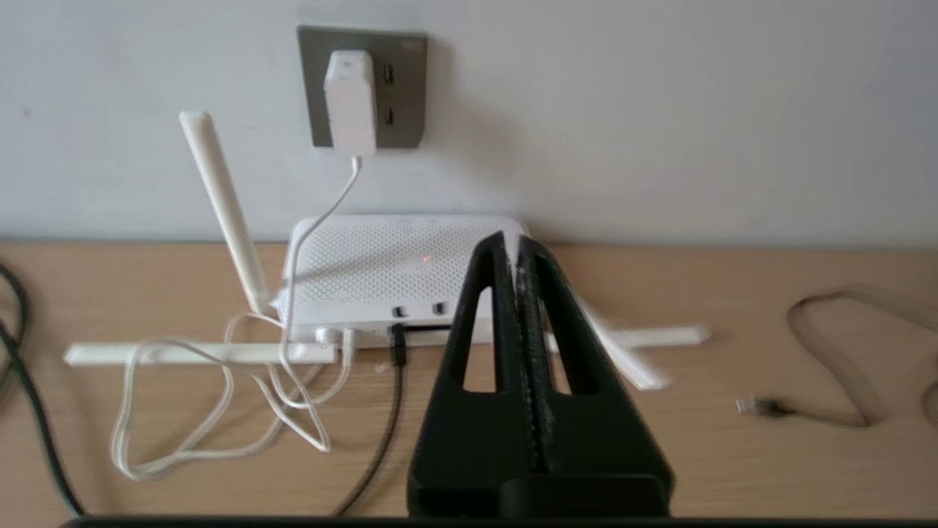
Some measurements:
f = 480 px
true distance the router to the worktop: 25.6cm
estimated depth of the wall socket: 34.2cm
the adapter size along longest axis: 6.8cm
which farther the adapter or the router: the router
